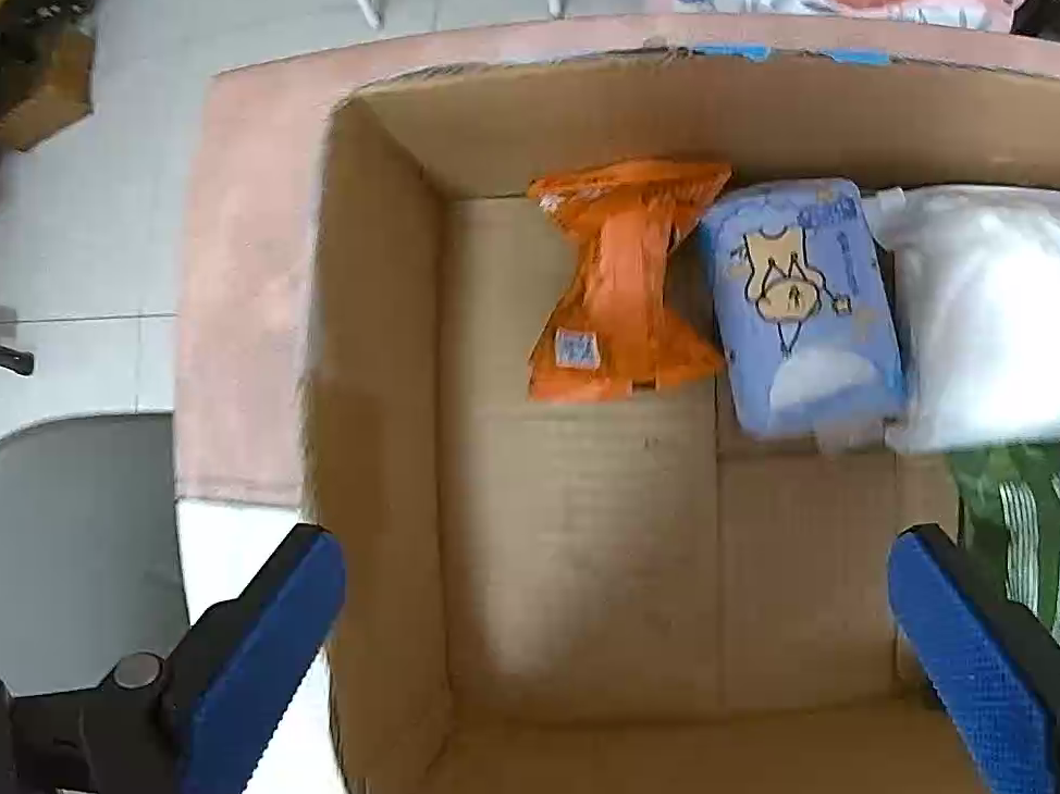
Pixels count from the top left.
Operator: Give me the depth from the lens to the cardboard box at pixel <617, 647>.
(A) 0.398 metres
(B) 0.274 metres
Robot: (B) 0.274 metres
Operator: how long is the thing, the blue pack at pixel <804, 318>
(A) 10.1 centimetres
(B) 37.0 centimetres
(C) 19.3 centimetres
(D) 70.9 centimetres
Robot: (A) 10.1 centimetres
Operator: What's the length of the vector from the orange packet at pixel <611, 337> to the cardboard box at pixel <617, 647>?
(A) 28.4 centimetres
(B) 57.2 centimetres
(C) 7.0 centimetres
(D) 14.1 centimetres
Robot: (D) 14.1 centimetres
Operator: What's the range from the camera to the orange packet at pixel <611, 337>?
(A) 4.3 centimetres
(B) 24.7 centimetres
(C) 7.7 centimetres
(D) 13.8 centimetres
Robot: (B) 24.7 centimetres
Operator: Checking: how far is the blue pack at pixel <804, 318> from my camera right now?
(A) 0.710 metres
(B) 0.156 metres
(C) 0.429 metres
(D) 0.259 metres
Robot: (D) 0.259 metres
